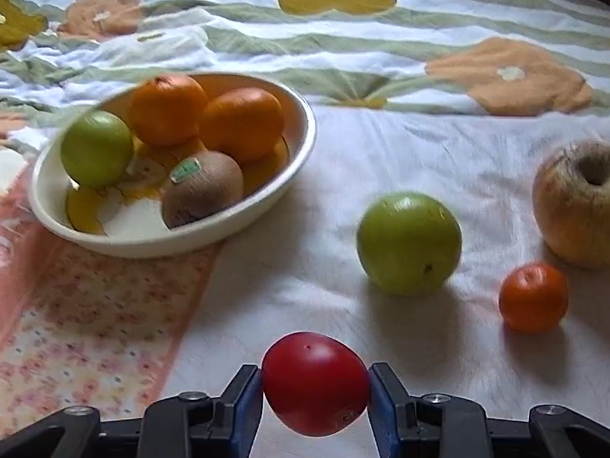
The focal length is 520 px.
Query: check: width of the green apple < 0.03 m?
Result: no
Query: check: width of the kiwi < 0.028 m?
Result: no
Query: Work out whether the kiwi or the red tomato is the more distant one.
Result: The kiwi.
Query: Find the distance between the red tomato at (315,382) and the kiwi at (201,187).
Result: The distance is about 0.177 m.
